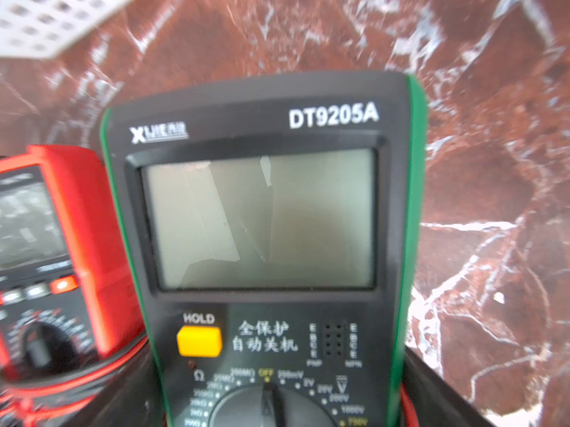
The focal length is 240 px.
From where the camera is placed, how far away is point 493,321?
0.555ft

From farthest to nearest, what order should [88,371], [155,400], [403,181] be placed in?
1. [88,371]
2. [155,400]
3. [403,181]

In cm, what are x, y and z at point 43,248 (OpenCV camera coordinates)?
(-12.8, 1.7, 12.2)

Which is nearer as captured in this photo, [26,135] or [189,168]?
[189,168]

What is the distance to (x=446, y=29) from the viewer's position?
0.137 meters

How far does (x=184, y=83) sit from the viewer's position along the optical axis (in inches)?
5.85

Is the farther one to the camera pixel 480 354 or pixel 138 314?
pixel 480 354

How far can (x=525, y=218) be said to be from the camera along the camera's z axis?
0.155 meters

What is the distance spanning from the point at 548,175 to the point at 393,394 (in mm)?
162

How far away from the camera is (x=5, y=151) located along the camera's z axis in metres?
0.163

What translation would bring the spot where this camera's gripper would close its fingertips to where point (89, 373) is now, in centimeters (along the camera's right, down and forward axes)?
(-10.2, 2.9, 2.9)

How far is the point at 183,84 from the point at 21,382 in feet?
0.594

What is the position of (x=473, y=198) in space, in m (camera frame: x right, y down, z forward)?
(0.117, -0.009, 0.154)

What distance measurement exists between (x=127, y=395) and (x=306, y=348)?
0.052 m

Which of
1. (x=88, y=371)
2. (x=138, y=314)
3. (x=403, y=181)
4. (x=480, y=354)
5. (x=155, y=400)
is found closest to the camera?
(x=403, y=181)

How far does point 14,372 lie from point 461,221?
283 millimetres

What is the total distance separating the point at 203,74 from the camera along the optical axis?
0.147 m

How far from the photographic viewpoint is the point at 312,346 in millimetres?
69

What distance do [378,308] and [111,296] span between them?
0.141 metres

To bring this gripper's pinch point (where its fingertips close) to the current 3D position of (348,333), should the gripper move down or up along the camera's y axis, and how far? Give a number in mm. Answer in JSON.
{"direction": "up", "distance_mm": 19}

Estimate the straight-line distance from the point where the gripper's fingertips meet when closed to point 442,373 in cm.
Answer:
15.5

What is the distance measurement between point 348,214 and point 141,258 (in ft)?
0.193

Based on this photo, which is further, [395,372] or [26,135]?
[26,135]

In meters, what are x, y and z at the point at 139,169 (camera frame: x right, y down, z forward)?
(-0.040, -0.011, 0.064)

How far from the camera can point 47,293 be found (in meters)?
0.123

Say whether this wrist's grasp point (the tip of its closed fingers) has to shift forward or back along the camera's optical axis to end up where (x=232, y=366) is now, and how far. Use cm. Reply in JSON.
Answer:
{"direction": "back", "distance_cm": 2.3}

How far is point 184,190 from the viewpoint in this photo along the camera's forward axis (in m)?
0.064
